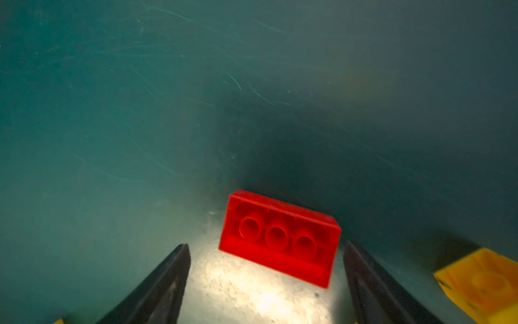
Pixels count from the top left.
How far in front of the end effector tip, along its axis, is the lone red brick @ (x=280, y=238)?
Answer: Around 0.9 cm.
I'm aiming for the lone red brick @ (x=280, y=238): left or right from here?
Answer: Right.
